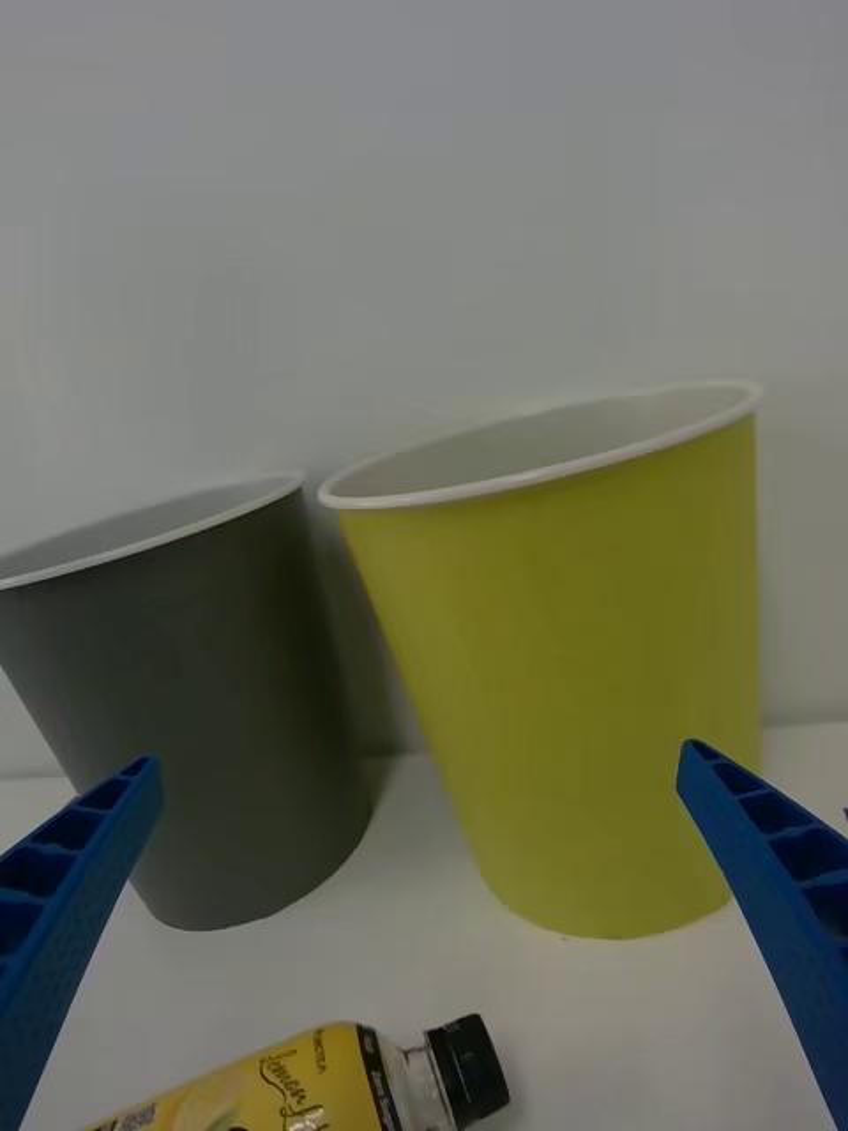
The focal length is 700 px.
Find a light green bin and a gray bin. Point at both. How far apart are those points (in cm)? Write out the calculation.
Light green bin: at (583, 690), depth ≈ 28.3 cm
Gray bin: at (177, 707), depth ≈ 35.7 cm
Gap across the image ≈ 19.4 cm
Depth gap = 35.7 - 28.3 = 7.4 cm
Distance = sqrt(gap across the image^2 + depth gap^2) = sqrt(19.4^2 + 7.4^2) = 20.8 cm
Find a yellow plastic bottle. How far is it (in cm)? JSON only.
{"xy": [308, 1082], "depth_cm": 23.1}
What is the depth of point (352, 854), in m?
0.44
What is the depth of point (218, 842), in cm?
38.8
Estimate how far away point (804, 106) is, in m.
0.34
